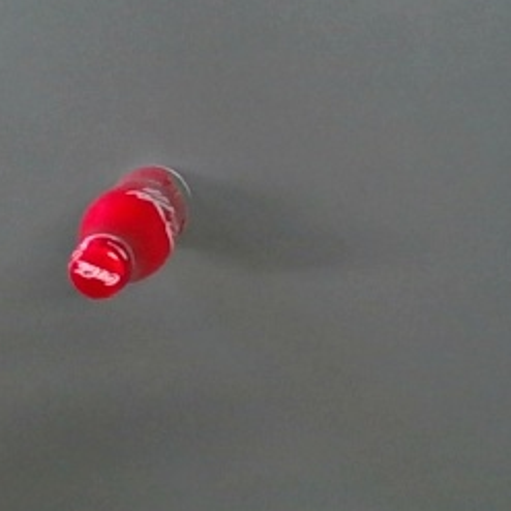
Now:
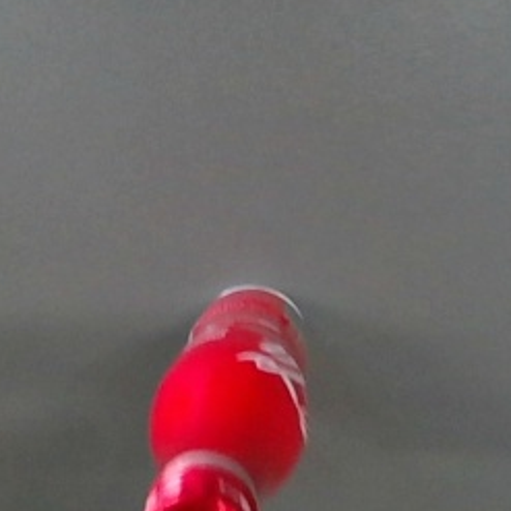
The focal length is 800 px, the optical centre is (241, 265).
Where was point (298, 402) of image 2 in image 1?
[165, 218]
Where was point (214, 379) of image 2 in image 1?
[112, 202]
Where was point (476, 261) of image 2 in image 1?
[298, 138]
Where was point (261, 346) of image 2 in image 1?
[144, 189]
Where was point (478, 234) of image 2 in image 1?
[297, 120]
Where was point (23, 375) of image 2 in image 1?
[1, 237]
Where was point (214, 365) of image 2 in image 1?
[113, 197]
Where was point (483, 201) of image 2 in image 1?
[298, 97]
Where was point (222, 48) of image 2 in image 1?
[116, 4]
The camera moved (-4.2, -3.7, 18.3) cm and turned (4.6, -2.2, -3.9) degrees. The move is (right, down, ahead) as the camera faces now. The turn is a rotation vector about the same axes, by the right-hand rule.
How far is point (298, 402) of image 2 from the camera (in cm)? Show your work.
Match in image 1: (165, 218)
Lens distortion: small
Corrected for the turn = (165, 218) rotated by (-4.6, 2.2, 3.9) degrees = (197, 278)
Parallax in y = 278 - 402 = -124 px
Pixels from centre = 278 - 265 = 13 px
Depth = (focal length · move down - pixels from centre · move ahead) / parallax = (800 · (-3.7) - 13 · 18.3) / (-124) = (-2960 - 237.9) / (-124) = -3197.9 / (-124) = 25.8 cm
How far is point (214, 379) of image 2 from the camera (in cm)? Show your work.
Match in image 1: (112, 202)
Lens distortion: small
Corrected for the turn = (112, 202) rotated by (-4.6, 2.2, 3.9) degrees = (146, 259)
Parallax in y = 259 - 379 = -120 px
Pixels from centre = 259 - 265 = -6 px
Depth = (focal length · move down - pixels from centre · move ahead) / parallax = (800 · (-3.7) - (-6) · 18.3) / (-120) = (-2960 - (-109.8)) / (-120) = -2850.2 / (-120) = 23.8 cm
